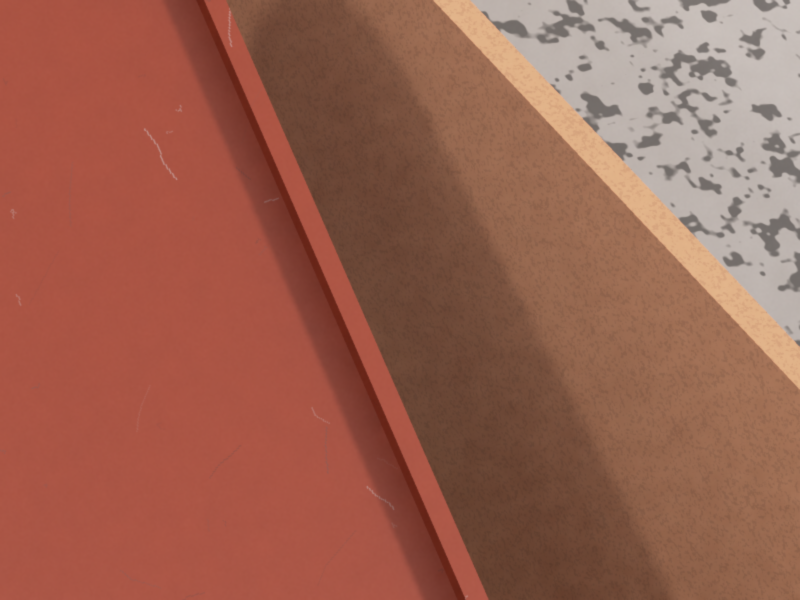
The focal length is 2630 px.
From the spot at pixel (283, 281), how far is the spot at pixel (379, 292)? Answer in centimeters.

9.3 centimeters

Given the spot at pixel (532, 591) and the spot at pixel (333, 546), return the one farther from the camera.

the spot at pixel (532, 591)

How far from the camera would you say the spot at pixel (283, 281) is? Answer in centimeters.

44.6 centimeters

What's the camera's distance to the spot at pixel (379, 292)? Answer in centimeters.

53.7 centimeters

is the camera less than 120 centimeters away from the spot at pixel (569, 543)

yes

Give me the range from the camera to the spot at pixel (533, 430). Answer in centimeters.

51.0 centimeters

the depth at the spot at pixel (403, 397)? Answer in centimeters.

54.5 centimeters

